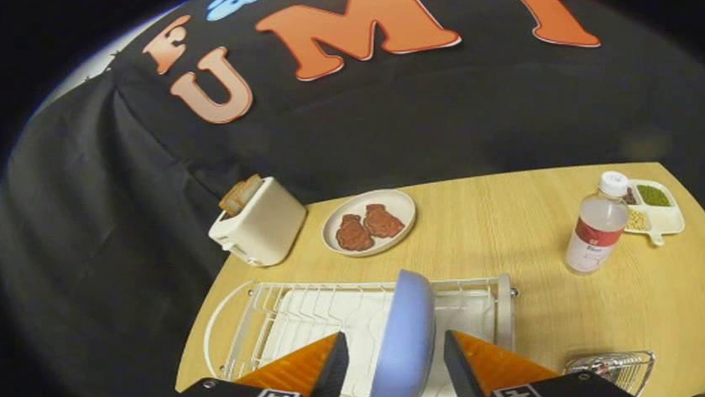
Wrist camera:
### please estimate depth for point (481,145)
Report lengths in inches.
approx. 20.0in

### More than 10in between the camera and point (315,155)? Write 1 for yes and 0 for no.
1

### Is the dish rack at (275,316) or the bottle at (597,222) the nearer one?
the bottle

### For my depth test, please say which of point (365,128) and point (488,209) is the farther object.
point (365,128)

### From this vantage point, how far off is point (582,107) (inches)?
approx. 14.3in

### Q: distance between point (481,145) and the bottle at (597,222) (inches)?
approx. 13.6in

